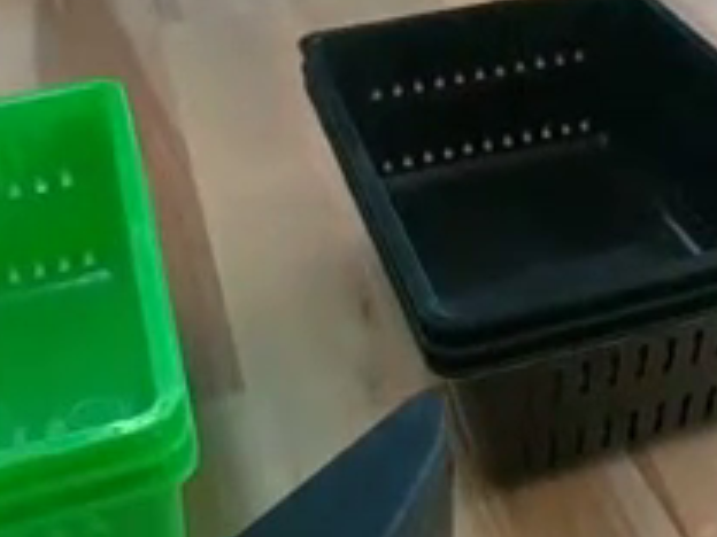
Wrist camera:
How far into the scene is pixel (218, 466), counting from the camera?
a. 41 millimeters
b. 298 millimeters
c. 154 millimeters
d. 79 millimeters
b.
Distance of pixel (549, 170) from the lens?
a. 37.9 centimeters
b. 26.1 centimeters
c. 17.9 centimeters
a.
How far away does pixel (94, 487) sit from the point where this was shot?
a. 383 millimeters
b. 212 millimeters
b.
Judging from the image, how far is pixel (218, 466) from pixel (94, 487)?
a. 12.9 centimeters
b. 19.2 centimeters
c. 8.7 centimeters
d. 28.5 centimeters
c.
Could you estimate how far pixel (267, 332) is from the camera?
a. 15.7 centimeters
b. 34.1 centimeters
b.
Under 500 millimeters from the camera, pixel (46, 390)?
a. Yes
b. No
a.
